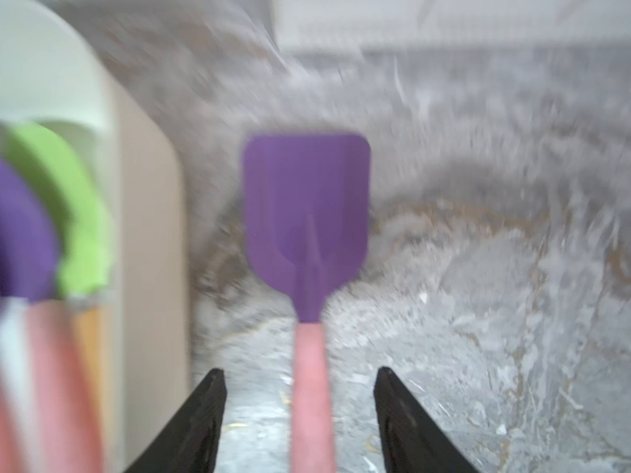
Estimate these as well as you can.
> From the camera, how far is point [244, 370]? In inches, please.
roughly 6.2 inches
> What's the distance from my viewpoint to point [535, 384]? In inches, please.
roughly 6.4 inches
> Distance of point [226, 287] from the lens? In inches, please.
roughly 6.3 inches
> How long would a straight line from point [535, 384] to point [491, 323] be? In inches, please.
roughly 1.6 inches
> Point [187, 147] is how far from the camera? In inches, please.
roughly 6.4 inches
